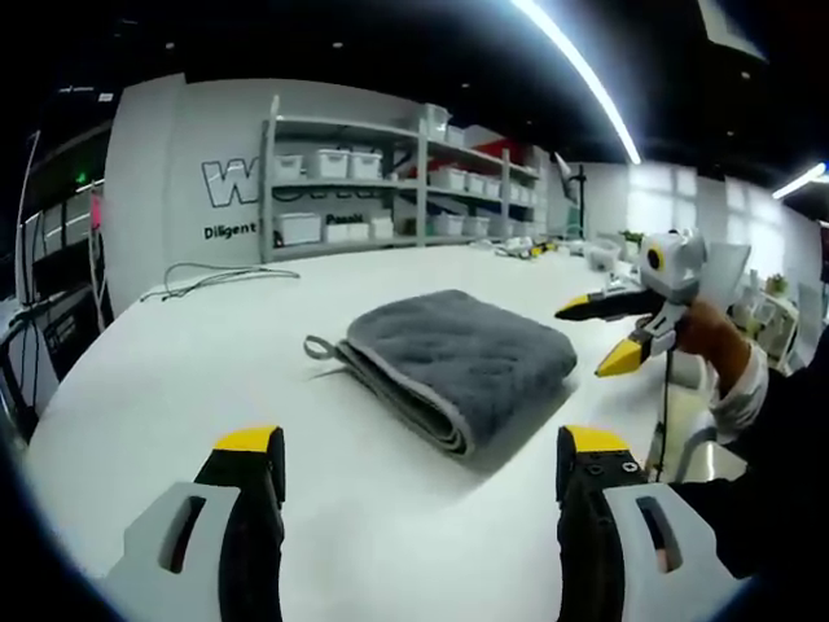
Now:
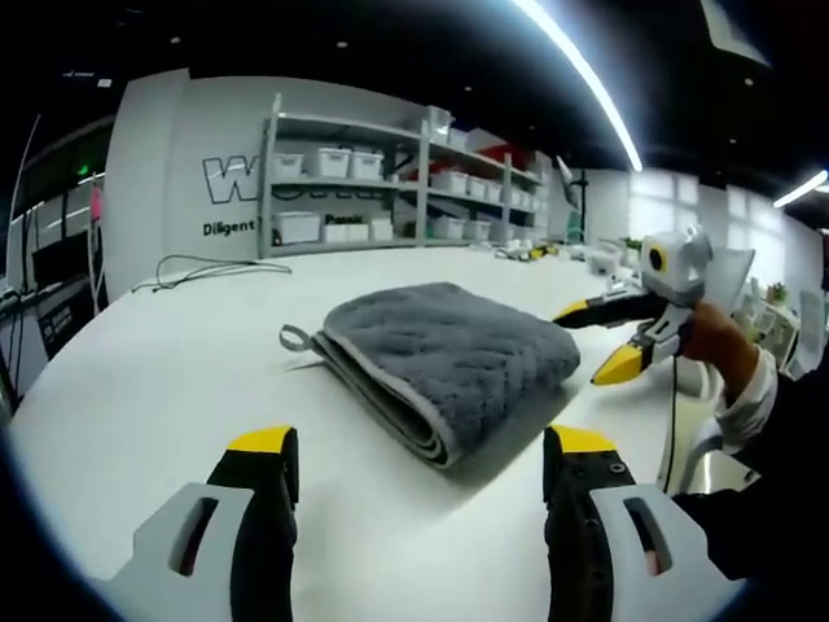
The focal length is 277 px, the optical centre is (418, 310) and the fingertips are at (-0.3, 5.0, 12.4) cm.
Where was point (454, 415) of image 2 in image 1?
[471, 413]
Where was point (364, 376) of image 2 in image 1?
[390, 382]
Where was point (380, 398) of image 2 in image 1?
[404, 401]
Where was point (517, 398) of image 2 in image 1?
[521, 397]
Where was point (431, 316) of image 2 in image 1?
[445, 326]
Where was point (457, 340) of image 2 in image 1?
[470, 348]
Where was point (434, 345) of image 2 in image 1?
[450, 353]
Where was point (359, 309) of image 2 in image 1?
[378, 319]
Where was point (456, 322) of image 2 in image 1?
[468, 331]
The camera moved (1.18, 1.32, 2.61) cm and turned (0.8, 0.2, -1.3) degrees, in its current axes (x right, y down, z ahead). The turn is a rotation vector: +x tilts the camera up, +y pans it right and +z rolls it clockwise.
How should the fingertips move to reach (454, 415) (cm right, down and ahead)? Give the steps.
In image 1: (471, 413)
Lens distortion: too large to triangulate
Estimated depth ≈ 12.7 cm
Right of the camera ≈ 1.7 cm
Down from the camera ≈ 5.1 cm
From the fingertips = (right, down, depth) − fingertips = (1.7, 5.1, 12.7) − (-0.3, 5.0, 12.4) = (2.0, 0.1, 0.3) cm
Would the fingertips close on that exact spot? yes
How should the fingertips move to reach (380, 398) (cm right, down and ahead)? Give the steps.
In image 1: (404, 401)
Lens distortion: small
Without the rotation = (404, 401) rotated by (-0.8, -0.2, 1.3) degrees = (401, 405)
Parallax in x = 401 − 380 = 21 px
Pixels from centre = 401 − 418 = -17 px
Depth = (focal length × move right − pixels from centre × move ahead) / parallax = (277 × 1.18 − (-17) × 2.61) / 21 = (326.86 − (-44.37)) / 21 = 371.23 / 21 = 17.7 cm
Right of the camera ≈ -2.6 cm
Down from the camera ≈ 5.9 cm
From the fingertips = (right, down, depth) − fingertips = (-2.6, 5.9, 17.7) − (-0.3, 5.0, 12.4) = (-2.3, 0.9, 5.3) cm
Would the fingertips close on that exact spot? no
